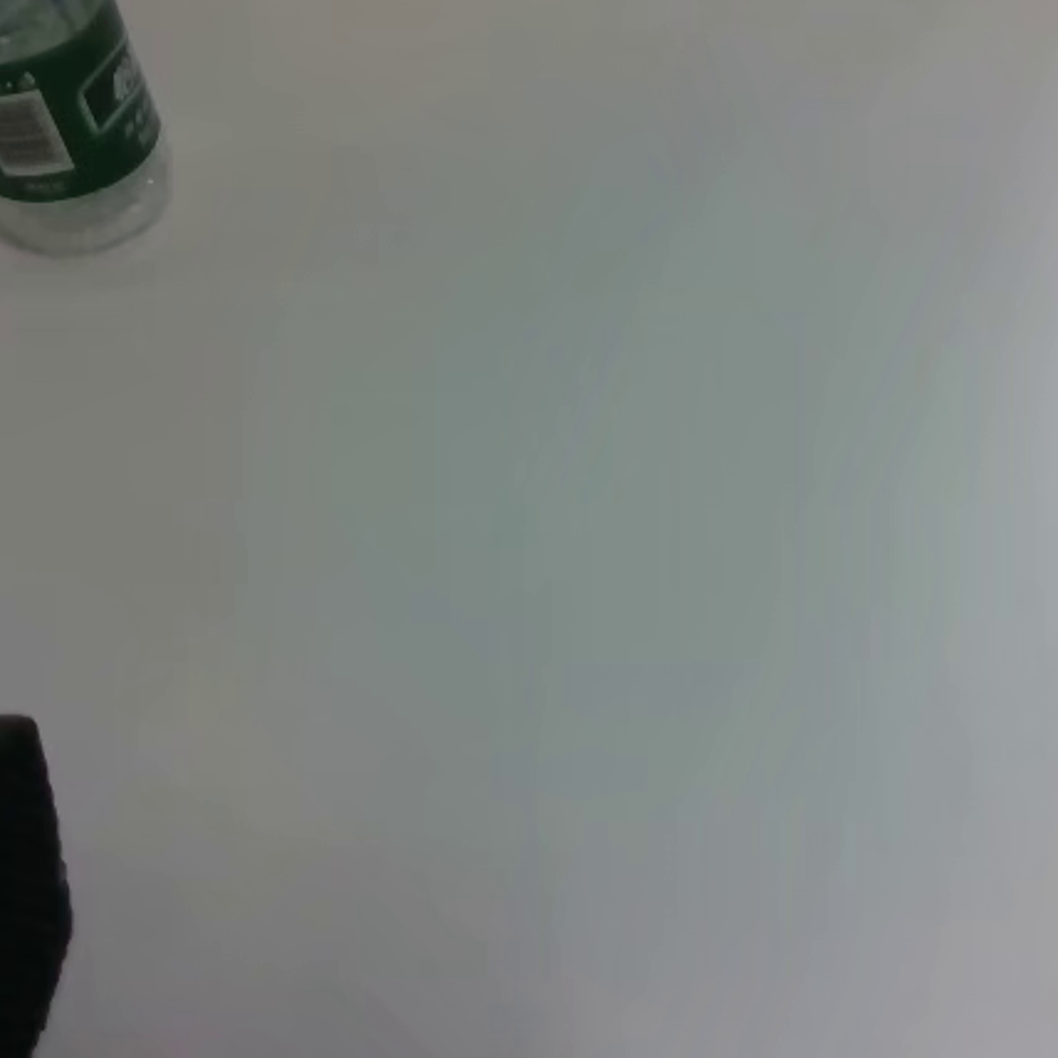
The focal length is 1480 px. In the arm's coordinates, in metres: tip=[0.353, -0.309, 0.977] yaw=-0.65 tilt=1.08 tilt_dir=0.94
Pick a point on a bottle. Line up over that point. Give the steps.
Bottle: pixel (23, 85)
Going straight down, the gripper lands: below the image
Gap right in the image ≈ -0.174 m
Gap up in the image ≈ 0.285 m
Image right, in the arm's axes = (cos(yaw), sin(yaw)) = (cos(-0.65), sin(-0.65)) = (0.796, -0.605)
Image up, in the arm's axes = (-sin(yaw), cos(yaw)) = (0.605, 0.796)
Move = gap right × image right + gap up × image up = -0.174 × (0.796, -0.605) + 0.285 × (0.605, 0.796) = (0.034, 0.332) m
Target = tip + move = (0.353, -0.309) + (0.034, 0.332) = (0.387, 0.023) m
Distance to move = √(0.034² + 0.332²) = 0.334 m
Lined up to begin with (within 0.02 m)? 0.334 ≥ 0.02, so no
